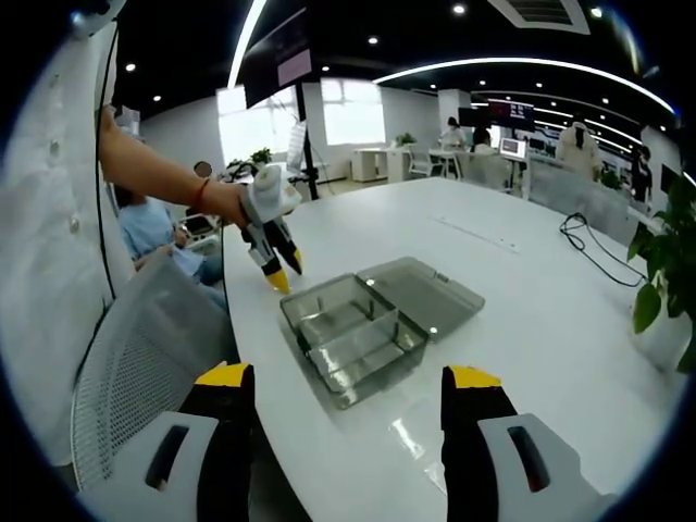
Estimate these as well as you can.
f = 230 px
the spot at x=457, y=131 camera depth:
327 centimetres
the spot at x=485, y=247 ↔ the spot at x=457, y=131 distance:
402 centimetres
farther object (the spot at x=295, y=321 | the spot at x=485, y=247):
the spot at x=485, y=247
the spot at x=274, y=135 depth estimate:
417 centimetres
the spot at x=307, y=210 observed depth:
80 centimetres
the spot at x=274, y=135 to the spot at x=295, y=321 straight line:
504 centimetres
